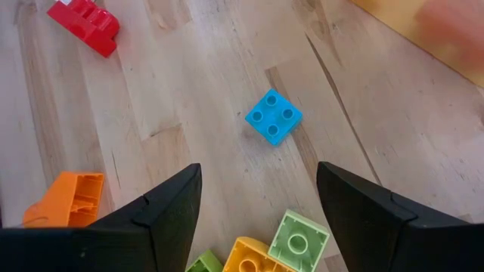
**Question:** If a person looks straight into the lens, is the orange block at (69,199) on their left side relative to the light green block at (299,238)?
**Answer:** no

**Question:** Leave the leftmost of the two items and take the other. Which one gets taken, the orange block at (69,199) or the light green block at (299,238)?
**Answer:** the light green block

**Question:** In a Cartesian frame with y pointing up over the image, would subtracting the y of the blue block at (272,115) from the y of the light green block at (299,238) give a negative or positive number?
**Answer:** negative

